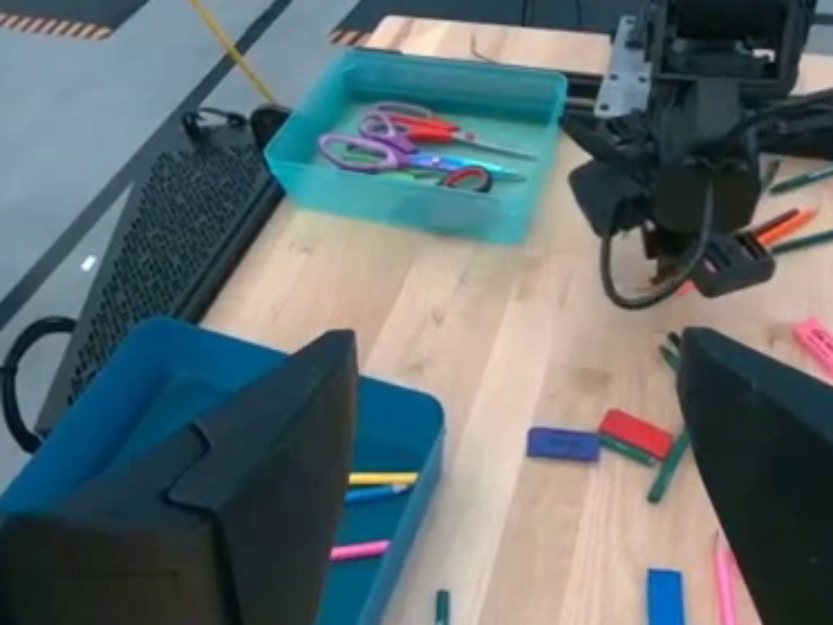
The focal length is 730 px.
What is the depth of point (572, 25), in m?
2.559
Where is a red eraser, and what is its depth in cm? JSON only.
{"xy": [625, 426], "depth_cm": 52.1}
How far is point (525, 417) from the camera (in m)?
0.539
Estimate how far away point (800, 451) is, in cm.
7.5
